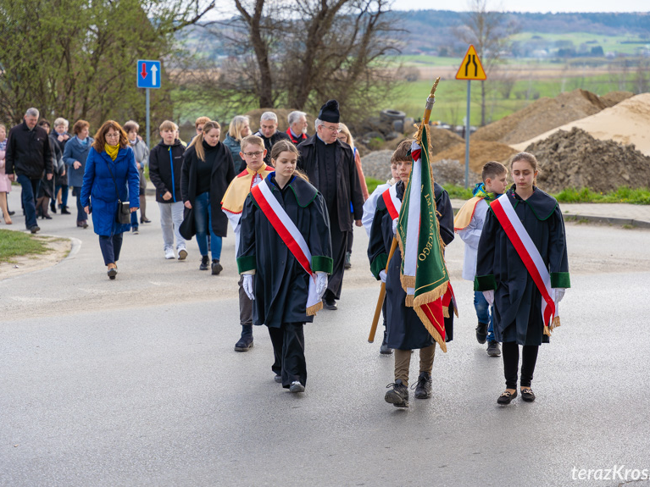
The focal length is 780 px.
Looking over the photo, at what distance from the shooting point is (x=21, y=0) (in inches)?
852

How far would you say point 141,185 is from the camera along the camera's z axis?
15.7m

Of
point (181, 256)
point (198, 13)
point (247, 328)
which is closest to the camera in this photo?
point (247, 328)

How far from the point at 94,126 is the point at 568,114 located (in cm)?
2153

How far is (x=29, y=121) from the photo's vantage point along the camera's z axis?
1387 centimetres

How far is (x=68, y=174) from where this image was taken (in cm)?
1531

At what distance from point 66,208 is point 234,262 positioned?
6.97 metres

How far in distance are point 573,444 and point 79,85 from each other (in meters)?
22.2

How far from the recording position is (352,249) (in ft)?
40.1

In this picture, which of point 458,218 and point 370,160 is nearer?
point 458,218

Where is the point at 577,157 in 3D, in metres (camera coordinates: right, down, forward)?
(6.30, -2.16, 19.41)

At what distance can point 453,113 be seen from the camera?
226ft

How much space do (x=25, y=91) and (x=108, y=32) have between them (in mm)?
3094

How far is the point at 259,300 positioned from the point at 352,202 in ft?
10.9

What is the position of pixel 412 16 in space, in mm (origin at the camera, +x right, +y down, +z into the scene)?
(3931, -10226, 35100)

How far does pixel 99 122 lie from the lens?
2549cm

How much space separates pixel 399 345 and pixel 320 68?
27.5m

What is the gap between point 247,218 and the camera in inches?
227

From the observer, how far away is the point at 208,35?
3184 centimetres

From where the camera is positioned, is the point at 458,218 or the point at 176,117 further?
the point at 176,117

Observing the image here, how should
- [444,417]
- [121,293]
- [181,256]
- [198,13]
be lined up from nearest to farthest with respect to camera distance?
[444,417], [121,293], [181,256], [198,13]

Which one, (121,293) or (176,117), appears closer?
(121,293)

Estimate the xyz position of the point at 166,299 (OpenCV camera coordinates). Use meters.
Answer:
(-1.78, 0.63, 8.78)
